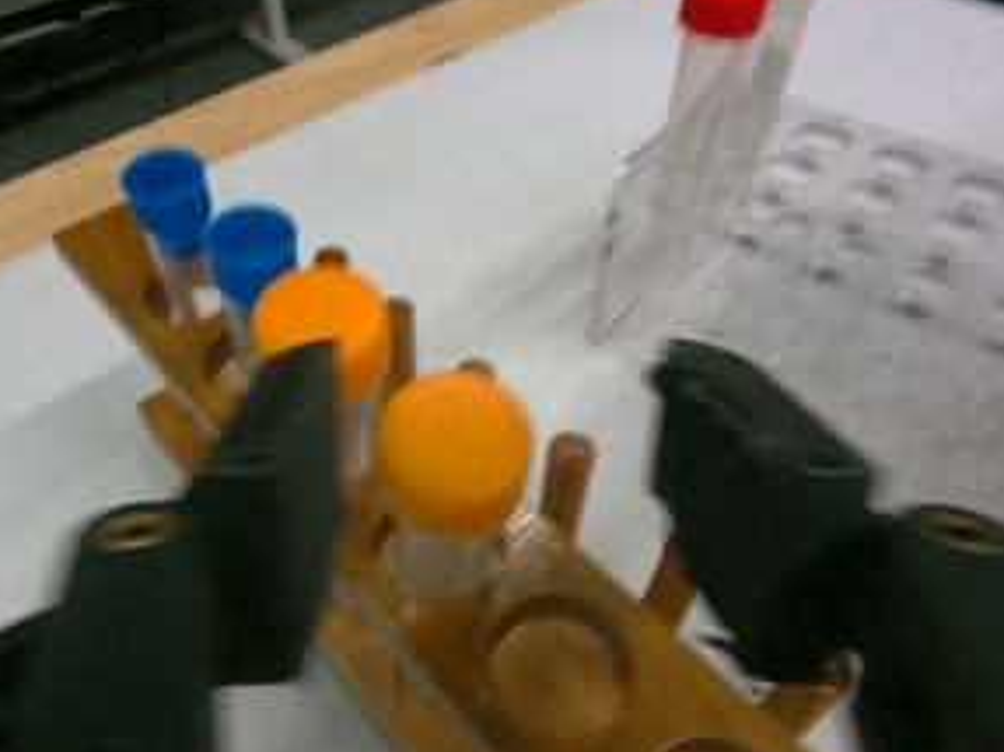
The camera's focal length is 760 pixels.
approx. length of the blue cap at (x=166, y=183): 0.8 in
estimated width of the blue cap at (x=166, y=183): 0.6 in
the wooden tube rack at (x=575, y=666)–the blue cap at (x=166, y=183) distance: 4.7 in
greater camera distance (the wooden tube rack, the blue cap at (x=166, y=183)): the blue cap
